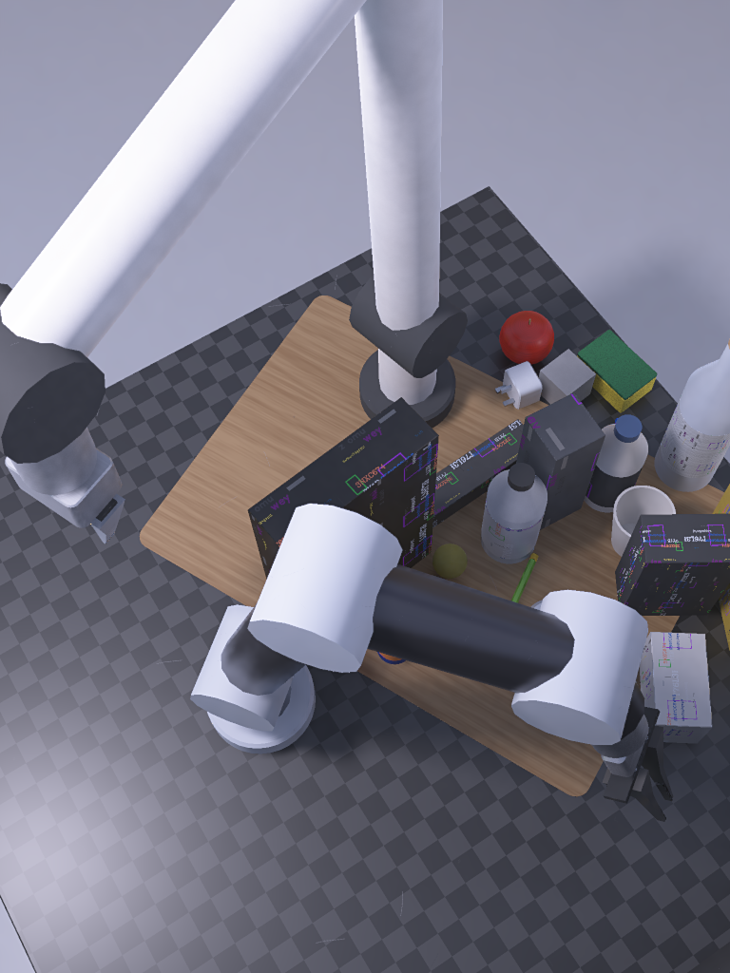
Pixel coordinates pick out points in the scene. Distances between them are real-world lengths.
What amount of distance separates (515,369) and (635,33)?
1516 millimetres

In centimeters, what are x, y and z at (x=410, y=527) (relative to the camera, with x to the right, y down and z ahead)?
(5.1, 4.7, 134.6)

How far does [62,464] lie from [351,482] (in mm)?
307

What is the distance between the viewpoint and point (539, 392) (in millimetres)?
1533

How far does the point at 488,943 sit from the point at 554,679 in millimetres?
434

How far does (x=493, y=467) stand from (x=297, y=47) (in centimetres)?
72.3

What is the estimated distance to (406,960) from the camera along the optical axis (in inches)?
49.90

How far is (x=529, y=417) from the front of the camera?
1327 millimetres

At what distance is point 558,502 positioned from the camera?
142.5 centimetres

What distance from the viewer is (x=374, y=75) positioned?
1.007 metres

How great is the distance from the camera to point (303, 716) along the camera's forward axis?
1.350 m

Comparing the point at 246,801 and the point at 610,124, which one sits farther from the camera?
the point at 610,124

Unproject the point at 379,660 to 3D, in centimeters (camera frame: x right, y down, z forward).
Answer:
(1.8, 20.9, 141.2)

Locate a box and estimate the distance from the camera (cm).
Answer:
(675,564), 128.0 cm

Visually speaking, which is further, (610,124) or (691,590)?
(610,124)

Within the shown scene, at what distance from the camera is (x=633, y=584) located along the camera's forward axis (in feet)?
4.405

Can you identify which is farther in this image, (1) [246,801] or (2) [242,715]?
(1) [246,801]

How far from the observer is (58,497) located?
102.1 centimetres
